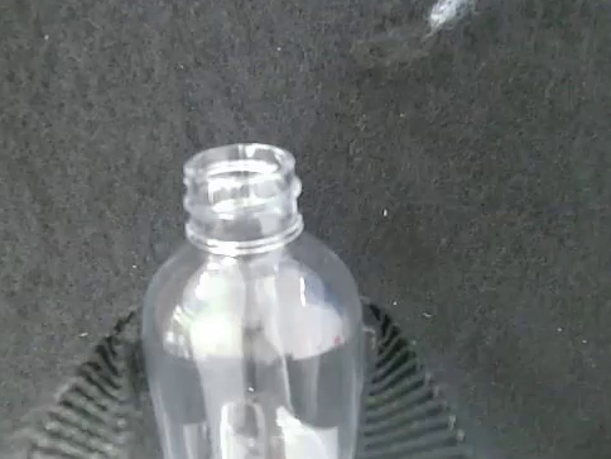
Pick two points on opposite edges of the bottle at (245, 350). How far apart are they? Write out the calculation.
True size ~ 4.2 cm
Opposite edges: (144, 350), (361, 350)
Size in pixels = 361 - 144 = 217 px
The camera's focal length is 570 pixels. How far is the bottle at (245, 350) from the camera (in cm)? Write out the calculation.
Depth = focal length * true size / size in pixels = 570 * 4.2 / 217 = 11.0 cm
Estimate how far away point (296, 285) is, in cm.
10.7
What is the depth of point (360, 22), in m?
0.146
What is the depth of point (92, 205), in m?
0.153
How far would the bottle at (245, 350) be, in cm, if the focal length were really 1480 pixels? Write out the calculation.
Depth = focal length * true size / size in pixels = 1480 * 4.2 / 217 = 28.6 cm
